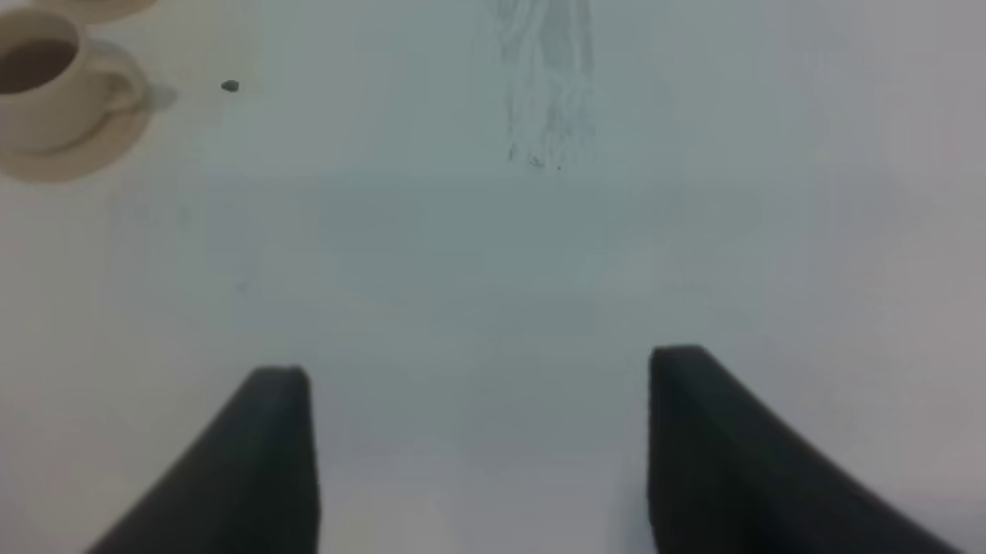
<question>How far should the hand move laterally to line up with the grey scuff at 549,58?</question>
<answer>2in right, more or less.</answer>
<question>how far ahead along the gripper direction is the grey scuff at 549,58</question>
<answer>That'd be 14in.</answer>
